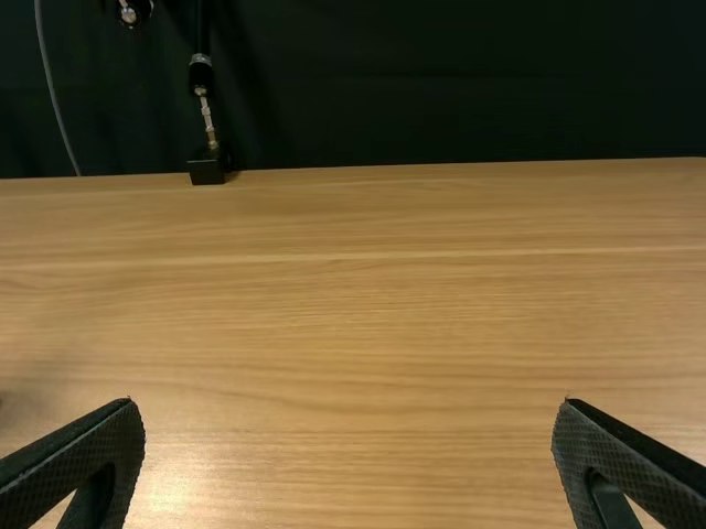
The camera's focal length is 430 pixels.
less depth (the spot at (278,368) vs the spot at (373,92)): the spot at (278,368)
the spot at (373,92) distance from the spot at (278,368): 50.5 cm
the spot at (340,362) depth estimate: 30.6 cm
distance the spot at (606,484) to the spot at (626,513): 0.6 cm
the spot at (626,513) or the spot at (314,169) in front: the spot at (626,513)
